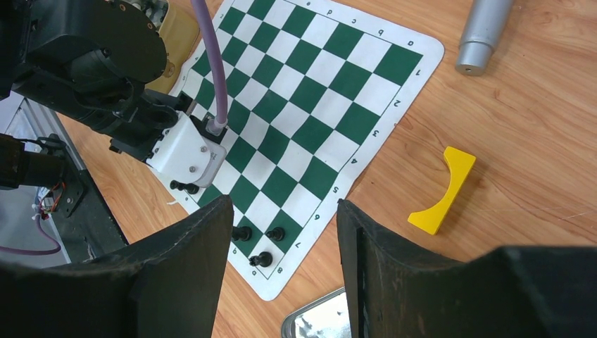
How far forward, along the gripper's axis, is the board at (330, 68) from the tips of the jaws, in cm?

23.4

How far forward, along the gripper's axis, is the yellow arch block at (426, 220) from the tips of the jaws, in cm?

4.9

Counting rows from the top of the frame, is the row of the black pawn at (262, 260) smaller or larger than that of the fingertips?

larger

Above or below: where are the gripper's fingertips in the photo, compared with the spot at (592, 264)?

above

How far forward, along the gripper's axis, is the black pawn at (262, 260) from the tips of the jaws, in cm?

5.6

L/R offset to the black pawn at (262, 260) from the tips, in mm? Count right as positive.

-32

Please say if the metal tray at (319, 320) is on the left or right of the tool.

right

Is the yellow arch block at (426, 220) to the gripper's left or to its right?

right

